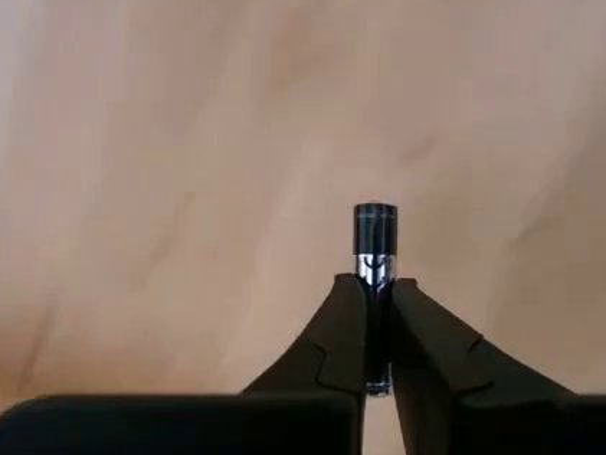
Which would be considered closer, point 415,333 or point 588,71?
point 415,333

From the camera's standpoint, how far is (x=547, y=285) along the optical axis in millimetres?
163

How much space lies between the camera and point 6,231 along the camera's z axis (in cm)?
23.4

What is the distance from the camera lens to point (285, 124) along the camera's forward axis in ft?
0.62

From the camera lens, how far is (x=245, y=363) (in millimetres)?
202

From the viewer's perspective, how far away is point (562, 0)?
15.5 centimetres

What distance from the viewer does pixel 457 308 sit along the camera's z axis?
174 mm

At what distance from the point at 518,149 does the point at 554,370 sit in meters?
0.08

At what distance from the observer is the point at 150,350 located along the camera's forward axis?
215 millimetres

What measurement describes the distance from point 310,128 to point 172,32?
2.90 inches

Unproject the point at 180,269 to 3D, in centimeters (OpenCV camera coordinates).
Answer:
(-5.3, 1.8, 20.7)

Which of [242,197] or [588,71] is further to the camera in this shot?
[242,197]

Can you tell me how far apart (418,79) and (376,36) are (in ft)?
0.08

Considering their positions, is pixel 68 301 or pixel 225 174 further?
pixel 68 301

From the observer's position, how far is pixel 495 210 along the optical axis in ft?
0.55

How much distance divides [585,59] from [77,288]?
9.11 inches

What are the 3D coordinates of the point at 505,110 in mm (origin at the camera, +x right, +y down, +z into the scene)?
(73, -42, 163)

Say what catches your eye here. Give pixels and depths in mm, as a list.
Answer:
- small dark battery (374,232): 96 mm
